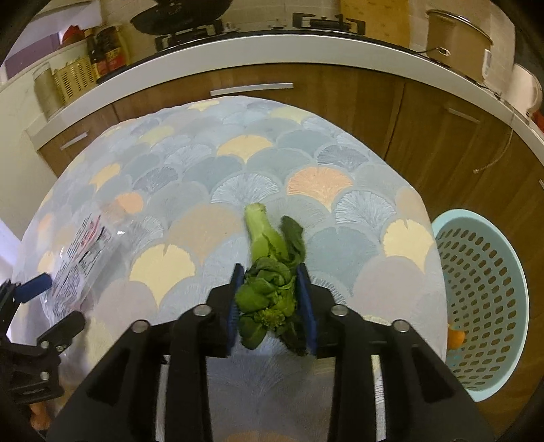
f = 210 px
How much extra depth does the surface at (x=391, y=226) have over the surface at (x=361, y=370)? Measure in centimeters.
10.3 centimeters

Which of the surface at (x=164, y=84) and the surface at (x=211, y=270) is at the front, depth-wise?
the surface at (x=211, y=270)

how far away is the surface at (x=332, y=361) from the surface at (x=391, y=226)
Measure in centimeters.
11.2 centimeters

